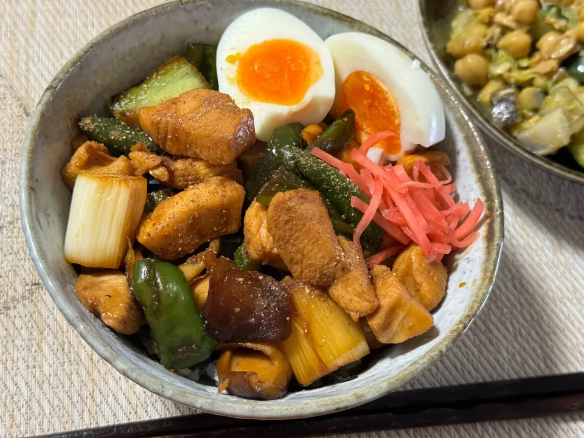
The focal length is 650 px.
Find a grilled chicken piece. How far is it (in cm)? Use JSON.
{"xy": [200, 126], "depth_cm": 22.9}
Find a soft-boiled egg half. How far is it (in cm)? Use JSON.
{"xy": [276, 70], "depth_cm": 25.8}
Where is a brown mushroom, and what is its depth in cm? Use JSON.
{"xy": [253, 370], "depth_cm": 21.5}
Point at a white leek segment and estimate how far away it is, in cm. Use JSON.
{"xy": [103, 218], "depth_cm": 22.1}
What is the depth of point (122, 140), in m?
0.246
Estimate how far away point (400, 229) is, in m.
0.238
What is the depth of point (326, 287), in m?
0.222
